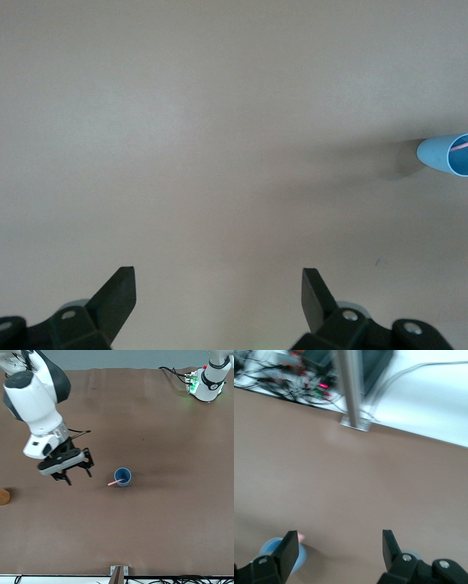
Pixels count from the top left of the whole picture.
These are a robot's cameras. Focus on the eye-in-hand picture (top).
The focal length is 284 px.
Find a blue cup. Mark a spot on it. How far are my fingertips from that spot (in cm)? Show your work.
Where the fingertips would meet: at (218, 285), depth ≈ 16.4 cm
Blue cup: at (444, 154), depth ≈ 51.1 cm
Forward = object depth - fingertip depth = 51.1 - 16.4 = 34.7 cm
Right of the fingertips ≈ 39.0 cm
Down from the fingertips ≈ -10.5 cm
Distance = sqrt(forward^2 + right^2 + down^2) = sqrt(34.7^2 + 39.0^2 + (-10.5)^2) = 53.2 cm
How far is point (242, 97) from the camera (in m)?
0.580
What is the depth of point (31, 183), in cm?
60.3
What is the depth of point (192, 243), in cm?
62.8
